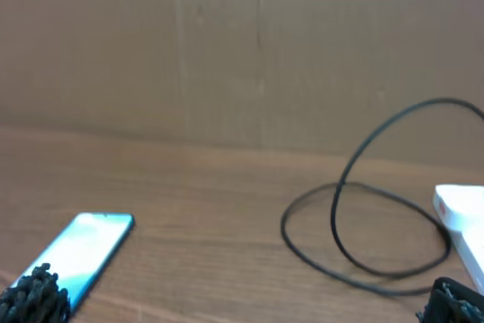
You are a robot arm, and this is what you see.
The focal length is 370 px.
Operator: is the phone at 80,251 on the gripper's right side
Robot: No.
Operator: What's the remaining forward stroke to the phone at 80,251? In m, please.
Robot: 0.242
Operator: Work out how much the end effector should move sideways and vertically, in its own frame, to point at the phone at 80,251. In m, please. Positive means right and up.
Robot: -0.185, -0.178
